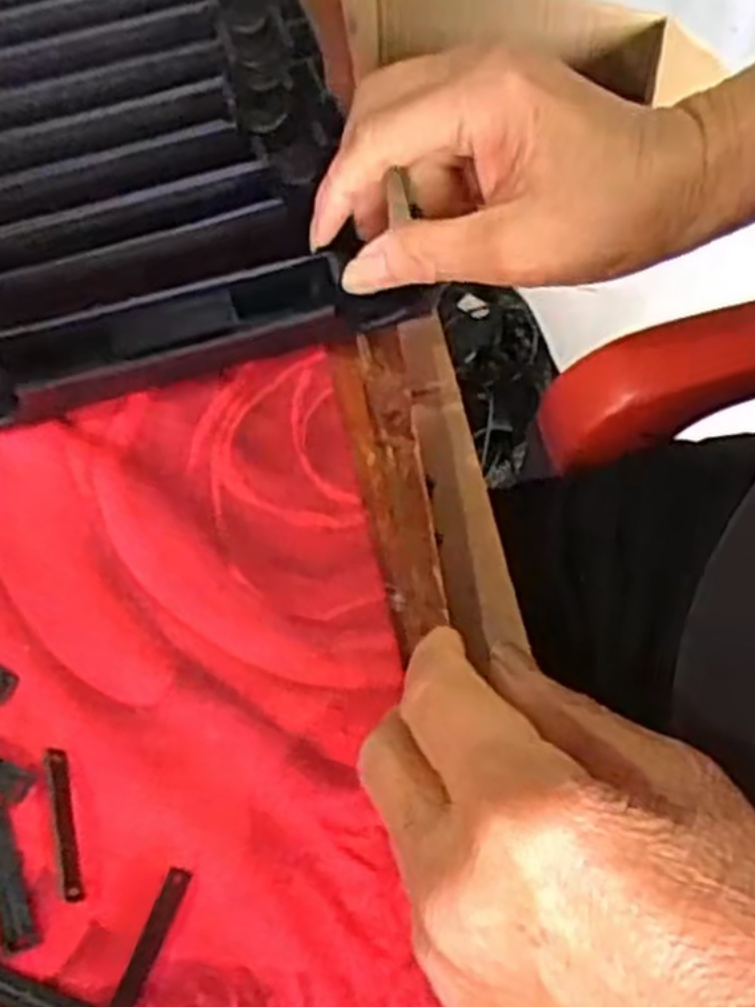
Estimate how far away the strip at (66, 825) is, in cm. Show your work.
Opposite edges: (55, 749), (74, 902)
Physical size ≈ 4.7 cm
Apparent size = sqrt((74 - 55)^2 + (902 - 749)^2) = 154 px
Focal length ≈ 990 px
Depth = focal length * physical size / apparent size = 990 * 4.7 / 154 = 30.2 cm
